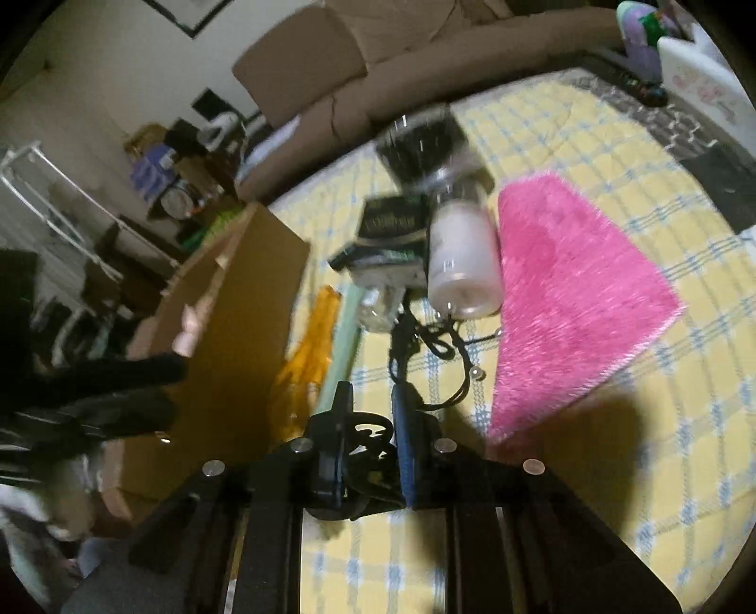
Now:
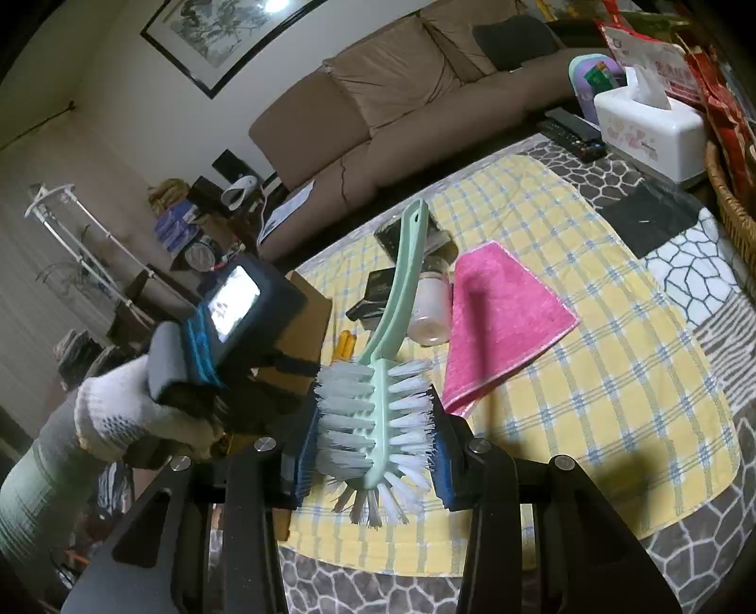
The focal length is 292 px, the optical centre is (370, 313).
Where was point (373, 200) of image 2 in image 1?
[368, 132]
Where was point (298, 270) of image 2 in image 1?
[269, 206]
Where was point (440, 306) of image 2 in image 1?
[484, 259]
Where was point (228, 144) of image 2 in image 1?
[209, 82]
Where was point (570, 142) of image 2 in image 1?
[623, 82]
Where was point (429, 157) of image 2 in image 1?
[435, 90]
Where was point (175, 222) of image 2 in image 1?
[151, 168]
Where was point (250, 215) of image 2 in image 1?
[230, 156]
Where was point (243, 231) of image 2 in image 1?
[221, 172]
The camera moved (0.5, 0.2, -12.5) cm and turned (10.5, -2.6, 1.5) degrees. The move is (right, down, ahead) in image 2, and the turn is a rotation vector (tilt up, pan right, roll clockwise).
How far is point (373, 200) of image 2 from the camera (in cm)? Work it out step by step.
In image 1: (368, 132)
Lens distortion: too large to triangulate
Estimated depth ~ 100.8 cm
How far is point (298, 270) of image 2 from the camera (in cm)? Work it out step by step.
In image 1: (269, 206)
Lens distortion: too large to triangulate
Estimated depth ~ 68.0 cm
